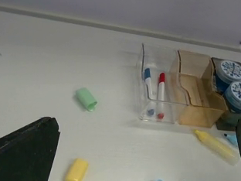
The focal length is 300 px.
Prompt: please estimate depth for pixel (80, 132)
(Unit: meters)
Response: Maybe 0.525 m.

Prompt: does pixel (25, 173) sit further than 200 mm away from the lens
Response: No

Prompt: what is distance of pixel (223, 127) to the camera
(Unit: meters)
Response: Somewhere near 0.599 m.

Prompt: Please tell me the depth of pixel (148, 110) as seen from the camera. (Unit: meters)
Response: It's roughly 0.556 m from the lens.

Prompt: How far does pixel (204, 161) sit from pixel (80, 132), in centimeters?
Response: Straight line: 23.1 cm.

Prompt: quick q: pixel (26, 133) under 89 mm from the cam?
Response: No

